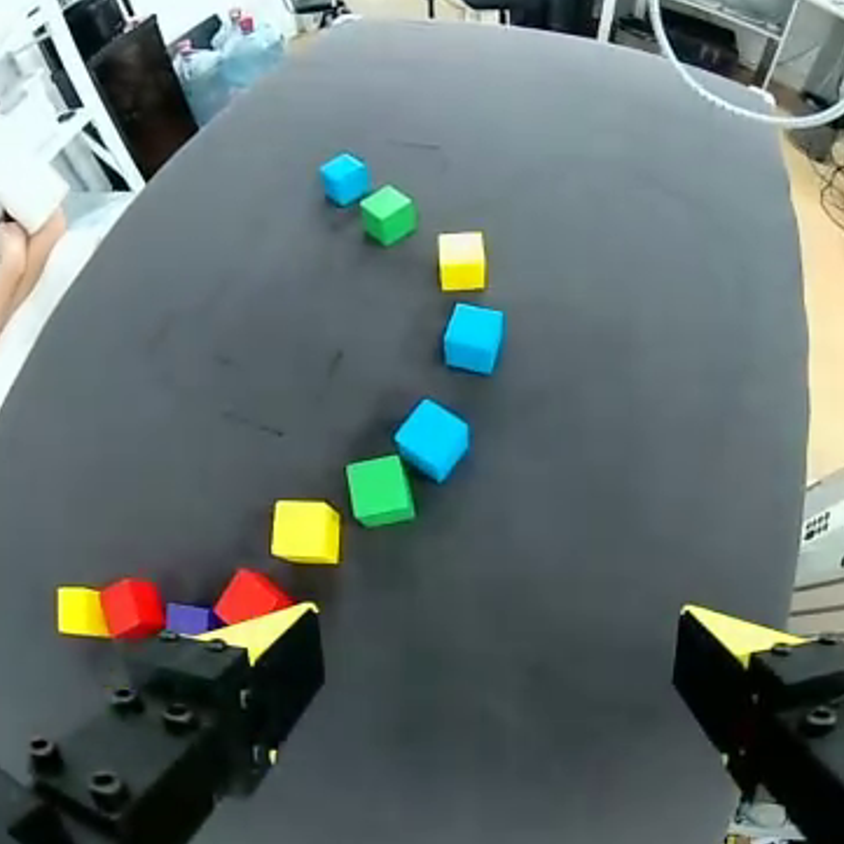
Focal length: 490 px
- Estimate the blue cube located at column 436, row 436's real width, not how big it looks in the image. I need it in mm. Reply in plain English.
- The blue cube located at column 436, row 436 is roughly 35mm across.
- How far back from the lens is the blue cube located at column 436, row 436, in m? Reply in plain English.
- The camera is separated from the blue cube located at column 436, row 436 by 0.27m.
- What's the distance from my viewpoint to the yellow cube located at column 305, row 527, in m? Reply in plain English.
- The distance between the lens and the yellow cube located at column 305, row 527 is 0.25m.
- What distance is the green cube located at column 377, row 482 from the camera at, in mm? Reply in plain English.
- The estimated depth of the green cube located at column 377, row 482 from the camera is 257mm.
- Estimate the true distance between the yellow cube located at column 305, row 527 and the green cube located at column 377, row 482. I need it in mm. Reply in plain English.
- The 3D distance between the yellow cube located at column 305, row 527 and the green cube located at column 377, row 482 comes to 47mm.
